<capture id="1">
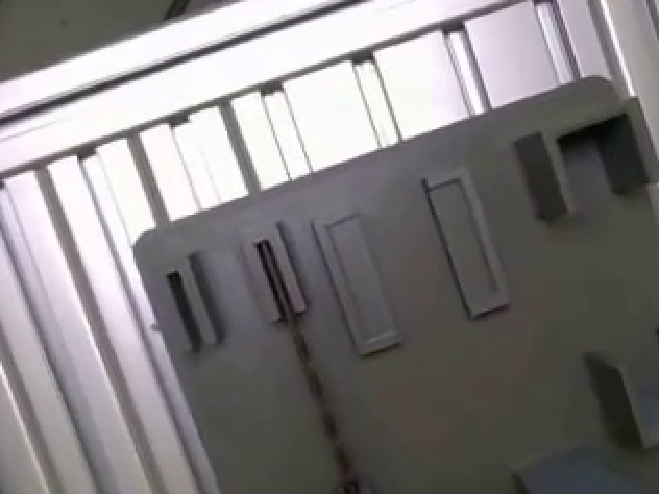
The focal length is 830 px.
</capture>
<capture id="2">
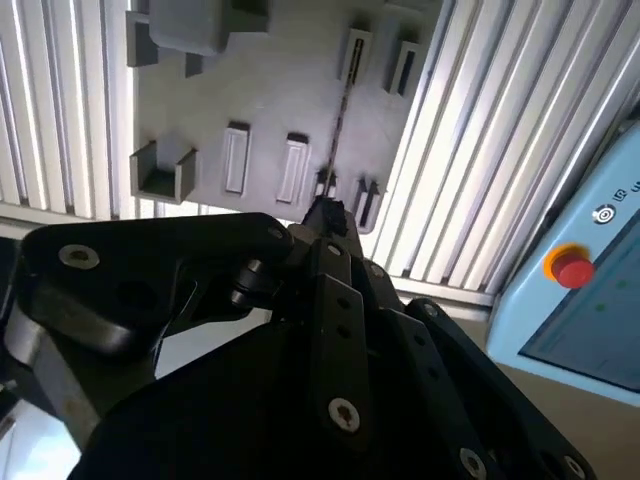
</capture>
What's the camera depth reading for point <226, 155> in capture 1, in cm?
33.8 centimeters
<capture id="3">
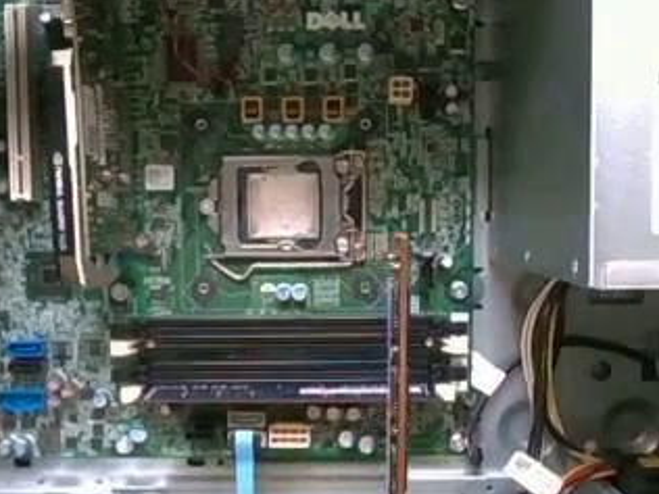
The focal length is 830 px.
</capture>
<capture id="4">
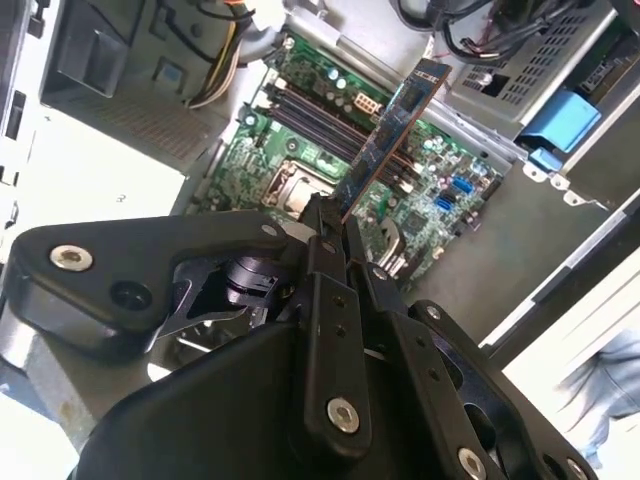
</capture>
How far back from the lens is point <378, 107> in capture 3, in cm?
38.2 centimeters
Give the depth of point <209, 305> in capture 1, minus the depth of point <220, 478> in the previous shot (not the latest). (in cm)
-7.8 centimeters
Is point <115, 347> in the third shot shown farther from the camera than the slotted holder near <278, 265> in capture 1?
yep
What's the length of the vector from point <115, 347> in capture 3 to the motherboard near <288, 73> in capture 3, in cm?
14.6 centimeters
